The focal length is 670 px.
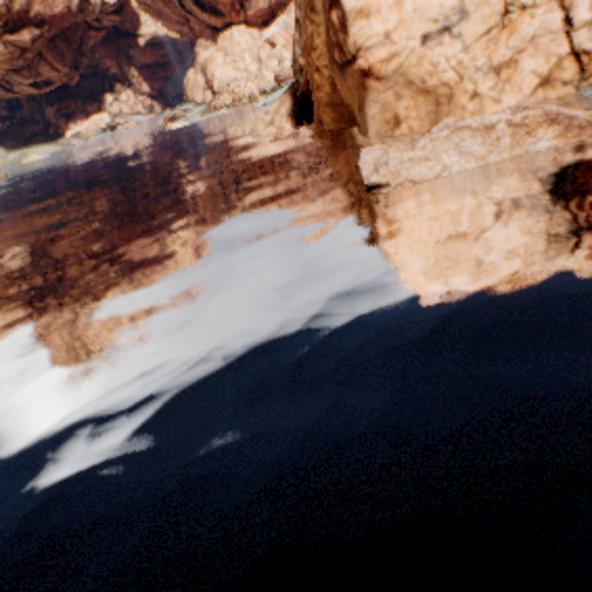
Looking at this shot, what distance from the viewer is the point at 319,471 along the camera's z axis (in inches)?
550

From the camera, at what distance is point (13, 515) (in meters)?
15.6

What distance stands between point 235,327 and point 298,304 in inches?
91.3

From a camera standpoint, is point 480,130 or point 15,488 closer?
point 15,488

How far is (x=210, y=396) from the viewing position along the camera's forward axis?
1864 cm

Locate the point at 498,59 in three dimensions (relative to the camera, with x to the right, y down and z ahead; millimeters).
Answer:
(13781, -15898, 46859)

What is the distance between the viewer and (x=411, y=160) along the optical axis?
34091 millimetres

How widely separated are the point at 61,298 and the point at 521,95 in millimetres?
32140

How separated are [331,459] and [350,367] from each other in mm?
4138

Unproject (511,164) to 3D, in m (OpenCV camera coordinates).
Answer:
(10.24, -6.16, 32.46)

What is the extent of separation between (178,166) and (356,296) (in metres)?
44.4

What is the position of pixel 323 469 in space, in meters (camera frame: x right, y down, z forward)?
(0.57, 3.72, 14.01)

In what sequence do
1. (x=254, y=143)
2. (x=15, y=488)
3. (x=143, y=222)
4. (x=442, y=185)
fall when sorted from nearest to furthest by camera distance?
(x=15, y=488) < (x=442, y=185) < (x=143, y=222) < (x=254, y=143)

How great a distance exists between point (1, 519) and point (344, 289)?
12917 millimetres

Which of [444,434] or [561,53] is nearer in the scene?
[444,434]

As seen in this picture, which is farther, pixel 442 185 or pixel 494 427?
pixel 442 185

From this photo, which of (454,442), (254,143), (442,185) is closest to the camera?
(454,442)

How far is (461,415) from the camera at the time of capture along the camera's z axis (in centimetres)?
1459

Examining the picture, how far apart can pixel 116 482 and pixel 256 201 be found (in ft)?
86.5

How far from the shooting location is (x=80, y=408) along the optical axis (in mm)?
20099

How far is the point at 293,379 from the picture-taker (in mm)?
18228

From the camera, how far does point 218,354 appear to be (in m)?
21.1

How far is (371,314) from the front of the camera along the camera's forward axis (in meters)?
20.8
